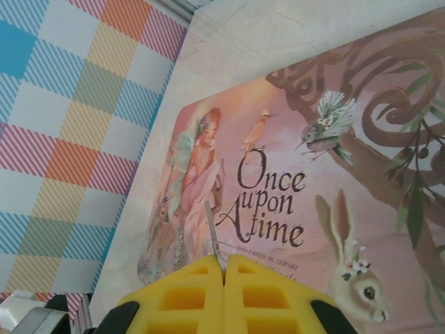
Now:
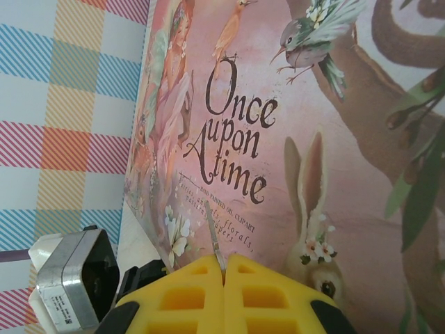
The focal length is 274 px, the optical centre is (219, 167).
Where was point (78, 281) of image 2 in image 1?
out of view
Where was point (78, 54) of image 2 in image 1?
[105, 77]
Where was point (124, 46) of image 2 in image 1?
[149, 77]
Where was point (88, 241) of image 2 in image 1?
hidden
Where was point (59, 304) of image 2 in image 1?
out of view
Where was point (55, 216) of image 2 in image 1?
[47, 226]
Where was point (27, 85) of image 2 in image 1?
[51, 98]
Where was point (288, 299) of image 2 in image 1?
on the gripper
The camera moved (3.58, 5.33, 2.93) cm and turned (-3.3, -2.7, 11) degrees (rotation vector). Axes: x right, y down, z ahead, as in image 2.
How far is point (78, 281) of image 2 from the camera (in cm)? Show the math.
Match in image 1: out of view, so can't triangulate
Depth: about 13.7 cm
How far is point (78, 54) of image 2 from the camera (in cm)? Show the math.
Match in image 1: (105, 77)
Lens distortion: small
With the camera's turn undone = (105, 77) rotated by (3.3, 2.7, -11) degrees = (101, 84)
Disparity in y = 84 - 54 = 30 px
Pixels from centre = 84 - 167 = -83 px
Depth = (focal length * move down - pixels from centre * move ahead) / disparity = (274 * 5.33 - (-83) * 2.93) / 30 = (1460.42 - (-243.19)) / 30 = 1703.61 / 30 = 56.8 cm
